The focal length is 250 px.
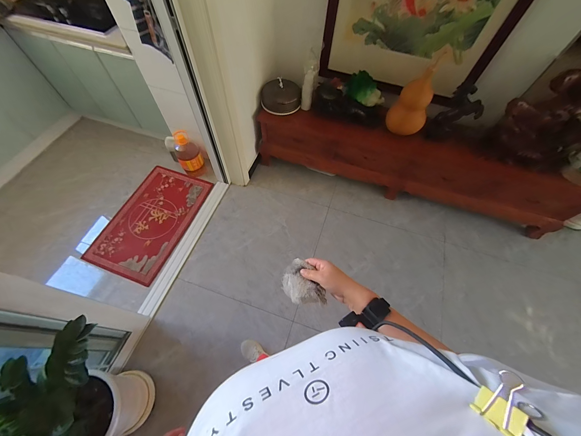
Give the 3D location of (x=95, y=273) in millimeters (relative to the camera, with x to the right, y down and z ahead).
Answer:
(-1176, 334, 1486)

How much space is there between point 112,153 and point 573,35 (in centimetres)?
293.3

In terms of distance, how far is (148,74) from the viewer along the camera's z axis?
56.60 inches

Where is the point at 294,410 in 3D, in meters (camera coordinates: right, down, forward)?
(0.004, 0.168, 0.214)

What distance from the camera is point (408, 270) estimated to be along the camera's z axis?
1.492m

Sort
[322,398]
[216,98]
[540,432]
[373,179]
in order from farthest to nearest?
1. [373,179]
2. [216,98]
3. [322,398]
4. [540,432]

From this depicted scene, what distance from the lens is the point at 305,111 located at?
161.0 centimetres

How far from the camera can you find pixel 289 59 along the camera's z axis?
156.2cm

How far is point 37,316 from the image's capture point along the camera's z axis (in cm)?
75.6

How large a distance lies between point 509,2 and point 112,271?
2.519 metres

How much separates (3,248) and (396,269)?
7.692ft

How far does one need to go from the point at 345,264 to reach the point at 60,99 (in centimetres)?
241.9

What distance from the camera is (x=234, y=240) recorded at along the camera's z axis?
64.16 inches

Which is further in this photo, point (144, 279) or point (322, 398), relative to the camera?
point (144, 279)

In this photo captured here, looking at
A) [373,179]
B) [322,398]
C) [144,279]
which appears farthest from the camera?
[373,179]

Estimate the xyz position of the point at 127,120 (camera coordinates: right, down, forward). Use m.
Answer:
(-1.223, -0.732, 1.848)

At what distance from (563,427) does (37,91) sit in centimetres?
270.6

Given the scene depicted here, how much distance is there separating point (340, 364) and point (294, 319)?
1214mm

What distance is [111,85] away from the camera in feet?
5.368

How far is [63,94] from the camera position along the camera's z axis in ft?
6.135

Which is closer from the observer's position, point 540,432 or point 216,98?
point 540,432

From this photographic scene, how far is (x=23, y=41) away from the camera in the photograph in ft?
5.017
